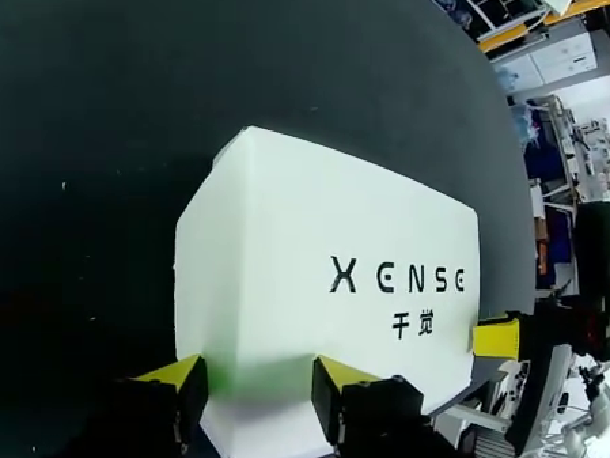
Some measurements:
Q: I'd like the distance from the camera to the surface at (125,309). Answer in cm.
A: 10.8
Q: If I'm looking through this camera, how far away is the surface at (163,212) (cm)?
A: 12.4
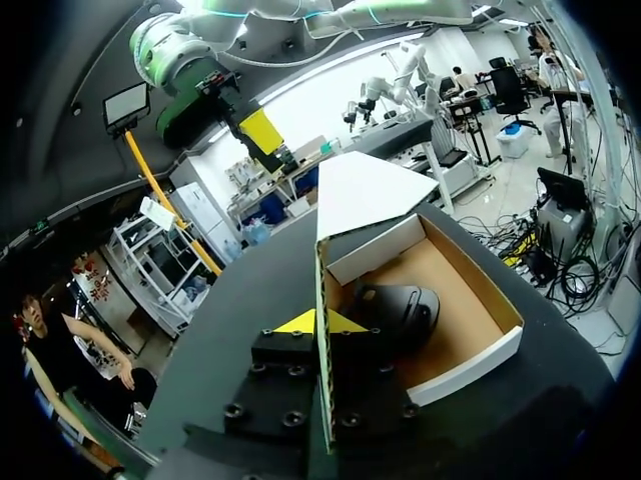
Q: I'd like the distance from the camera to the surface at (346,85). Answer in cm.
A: 392.3
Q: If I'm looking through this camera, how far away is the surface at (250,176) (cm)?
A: 467.4
